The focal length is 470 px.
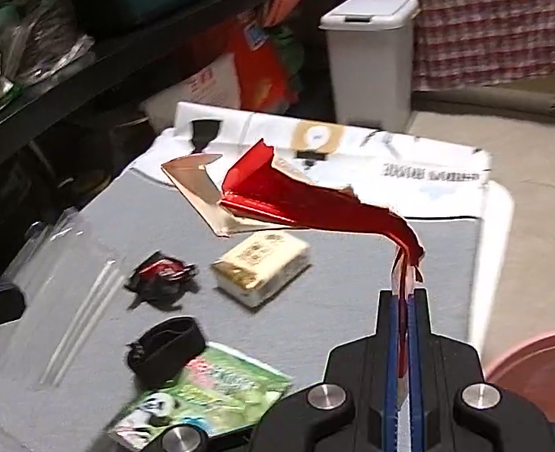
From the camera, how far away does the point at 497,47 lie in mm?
1049

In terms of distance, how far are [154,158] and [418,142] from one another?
347mm

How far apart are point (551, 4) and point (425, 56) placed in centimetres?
37.2

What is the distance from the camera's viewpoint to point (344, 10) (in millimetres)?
1028

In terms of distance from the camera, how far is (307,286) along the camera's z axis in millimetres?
408

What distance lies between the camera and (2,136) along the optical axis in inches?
17.93

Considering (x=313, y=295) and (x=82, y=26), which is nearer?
(x=313, y=295)

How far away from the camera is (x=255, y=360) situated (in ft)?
1.160

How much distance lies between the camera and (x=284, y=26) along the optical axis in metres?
1.160

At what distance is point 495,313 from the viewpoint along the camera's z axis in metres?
0.713

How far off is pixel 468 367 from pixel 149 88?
0.772 m

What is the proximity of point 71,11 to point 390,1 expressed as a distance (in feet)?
2.621

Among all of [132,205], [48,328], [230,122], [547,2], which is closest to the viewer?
[48,328]

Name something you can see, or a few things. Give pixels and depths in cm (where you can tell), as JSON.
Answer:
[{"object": "black ring", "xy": [166, 344]}, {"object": "green snack bag", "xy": [203, 391], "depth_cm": 33.1}]

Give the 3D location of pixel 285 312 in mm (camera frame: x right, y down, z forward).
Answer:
(5, 72, 389)

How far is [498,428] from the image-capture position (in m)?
0.067

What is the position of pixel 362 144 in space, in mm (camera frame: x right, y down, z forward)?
(99, -96, 541)

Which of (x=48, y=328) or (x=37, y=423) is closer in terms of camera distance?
(x=37, y=423)
